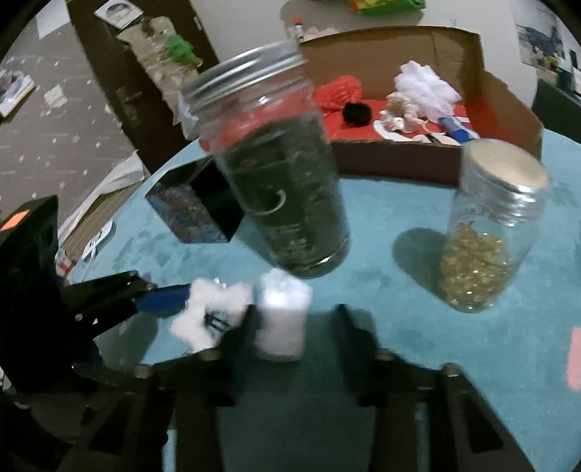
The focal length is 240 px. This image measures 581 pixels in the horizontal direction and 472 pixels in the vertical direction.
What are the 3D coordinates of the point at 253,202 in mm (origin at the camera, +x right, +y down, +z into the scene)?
(-17, -16, 109)

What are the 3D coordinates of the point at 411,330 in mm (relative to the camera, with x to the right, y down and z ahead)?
(62, 47, 100)

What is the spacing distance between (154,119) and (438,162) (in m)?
1.342

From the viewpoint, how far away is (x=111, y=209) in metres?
0.852

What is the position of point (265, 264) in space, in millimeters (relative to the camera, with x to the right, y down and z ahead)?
(-18, 20, 167)

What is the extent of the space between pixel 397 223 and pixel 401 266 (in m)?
0.037

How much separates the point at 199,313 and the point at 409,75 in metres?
0.362

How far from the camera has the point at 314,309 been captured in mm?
130

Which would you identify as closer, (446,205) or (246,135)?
(246,135)

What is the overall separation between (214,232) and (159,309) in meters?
0.080

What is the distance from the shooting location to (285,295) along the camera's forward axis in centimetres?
12.1

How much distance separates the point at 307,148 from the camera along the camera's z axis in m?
0.095

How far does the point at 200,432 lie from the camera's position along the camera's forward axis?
1.60 inches

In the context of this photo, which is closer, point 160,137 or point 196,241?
point 196,241

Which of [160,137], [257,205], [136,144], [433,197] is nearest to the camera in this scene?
[257,205]

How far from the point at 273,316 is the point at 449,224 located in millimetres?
130

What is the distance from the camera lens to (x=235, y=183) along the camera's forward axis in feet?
0.347

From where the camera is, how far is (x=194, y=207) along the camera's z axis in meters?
0.177

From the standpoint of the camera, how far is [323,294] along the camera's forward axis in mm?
134

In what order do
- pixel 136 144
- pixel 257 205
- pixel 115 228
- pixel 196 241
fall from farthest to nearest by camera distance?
pixel 136 144 > pixel 115 228 > pixel 196 241 > pixel 257 205

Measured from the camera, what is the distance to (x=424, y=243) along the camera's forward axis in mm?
133

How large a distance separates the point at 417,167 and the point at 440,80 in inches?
7.88

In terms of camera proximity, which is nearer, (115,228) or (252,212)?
(252,212)
